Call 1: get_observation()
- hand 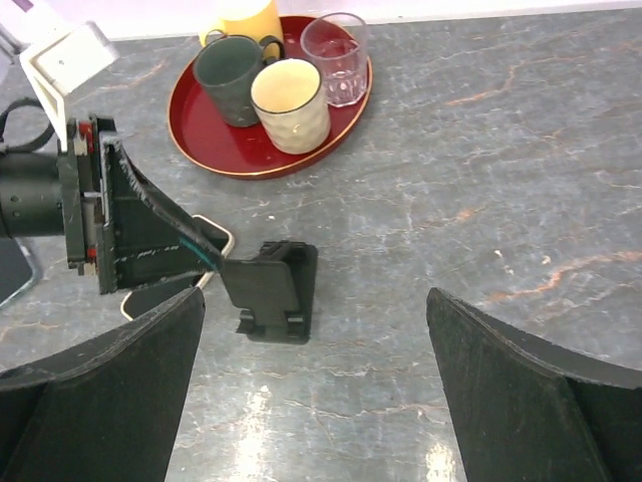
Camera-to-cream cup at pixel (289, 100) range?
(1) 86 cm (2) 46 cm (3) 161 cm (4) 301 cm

2

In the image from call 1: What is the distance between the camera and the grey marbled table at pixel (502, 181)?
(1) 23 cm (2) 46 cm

2

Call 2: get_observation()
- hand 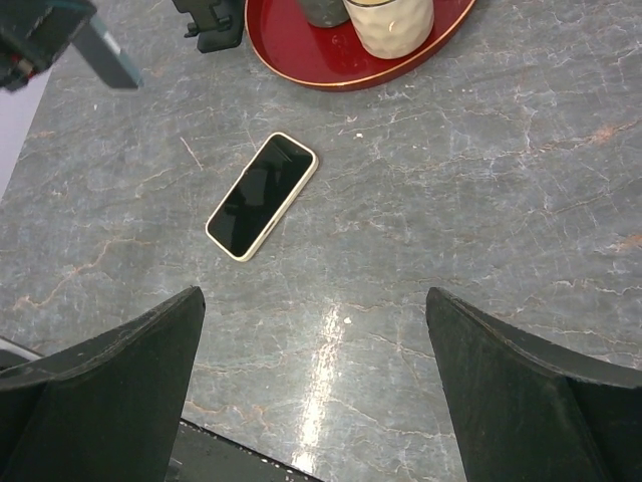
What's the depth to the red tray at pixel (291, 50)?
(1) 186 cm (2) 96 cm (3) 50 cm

3

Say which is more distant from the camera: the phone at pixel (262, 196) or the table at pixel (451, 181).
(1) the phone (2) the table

1

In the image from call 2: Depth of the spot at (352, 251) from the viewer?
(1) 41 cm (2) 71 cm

1

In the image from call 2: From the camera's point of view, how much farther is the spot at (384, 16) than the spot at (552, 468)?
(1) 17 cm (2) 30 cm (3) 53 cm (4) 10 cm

2

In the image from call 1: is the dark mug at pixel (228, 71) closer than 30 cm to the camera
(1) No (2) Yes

1

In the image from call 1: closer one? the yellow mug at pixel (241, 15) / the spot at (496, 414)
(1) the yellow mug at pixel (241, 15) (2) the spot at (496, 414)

2

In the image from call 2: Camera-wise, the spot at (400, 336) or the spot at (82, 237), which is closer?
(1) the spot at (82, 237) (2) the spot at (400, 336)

2

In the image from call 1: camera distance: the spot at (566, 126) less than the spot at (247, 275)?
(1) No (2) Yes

1

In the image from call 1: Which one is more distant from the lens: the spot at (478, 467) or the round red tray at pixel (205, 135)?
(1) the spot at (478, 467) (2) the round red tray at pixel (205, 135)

2

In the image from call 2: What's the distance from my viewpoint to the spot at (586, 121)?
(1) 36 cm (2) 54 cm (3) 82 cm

1

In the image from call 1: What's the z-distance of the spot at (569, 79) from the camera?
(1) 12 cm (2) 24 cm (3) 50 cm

3

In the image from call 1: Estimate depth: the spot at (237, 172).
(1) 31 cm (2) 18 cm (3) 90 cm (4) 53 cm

4

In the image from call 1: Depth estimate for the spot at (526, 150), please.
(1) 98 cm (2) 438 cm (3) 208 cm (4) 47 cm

4

